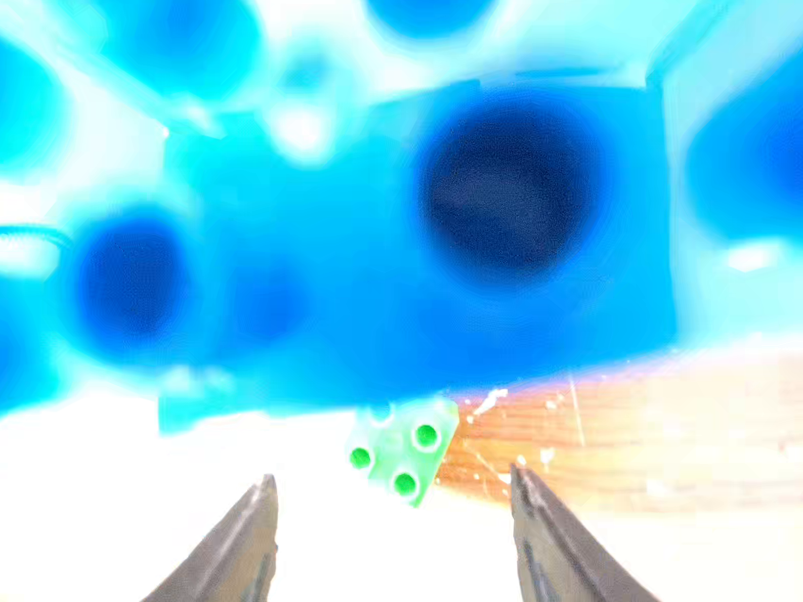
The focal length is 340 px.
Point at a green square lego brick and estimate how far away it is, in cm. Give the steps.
Pixel: (400, 438)
Edges: (356, 419), (442, 457)
Size in pixels = √((442 − 356)² + (457 − 419)²) = 94 px
True size ≈ 3.0 cm
Distance = focal length × true size ÷ size in pixels = 340 × 3.0 ÷ 94 = 10.9 cm
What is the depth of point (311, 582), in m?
0.137
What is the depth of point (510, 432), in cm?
12.6
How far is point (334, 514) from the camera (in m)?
0.136
